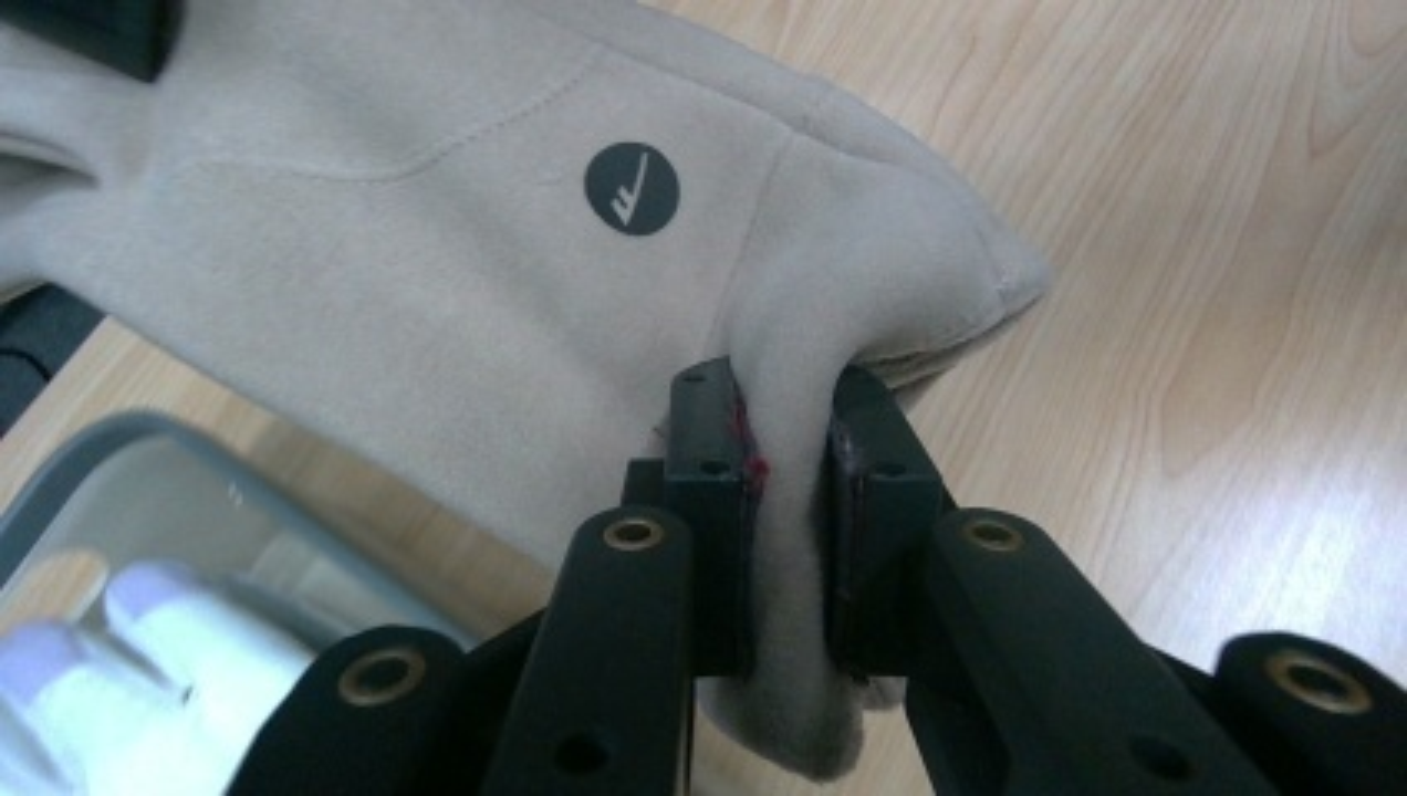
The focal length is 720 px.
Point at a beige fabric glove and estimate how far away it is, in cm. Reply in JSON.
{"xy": [446, 210], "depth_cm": 12.9}
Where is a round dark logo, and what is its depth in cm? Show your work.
Location: (632, 180)
Edge pixels: (585, 189), (678, 189)
Size in pixels = 678 - 585 = 93 px
Actual size ≈ 1.7 cm
Distance from the camera = focal length · actual size / size in pixels = 720 · 1.7 / 93 = 13.2 cm
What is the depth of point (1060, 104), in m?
0.275
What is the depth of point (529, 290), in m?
0.130
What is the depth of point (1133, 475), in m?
0.219
